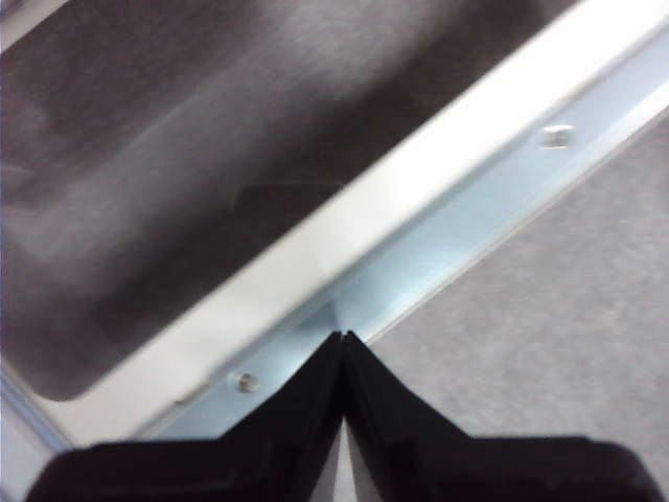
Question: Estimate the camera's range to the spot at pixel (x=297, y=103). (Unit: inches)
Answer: 7.4 in

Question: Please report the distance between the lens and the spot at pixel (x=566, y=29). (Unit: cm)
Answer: 15.1 cm

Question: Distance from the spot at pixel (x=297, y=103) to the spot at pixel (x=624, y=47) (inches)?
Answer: 4.5 in

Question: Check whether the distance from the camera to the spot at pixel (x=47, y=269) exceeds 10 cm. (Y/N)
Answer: Y

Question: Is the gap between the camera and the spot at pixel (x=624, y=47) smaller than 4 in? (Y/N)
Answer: N

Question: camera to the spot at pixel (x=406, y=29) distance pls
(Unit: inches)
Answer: 7.3 in

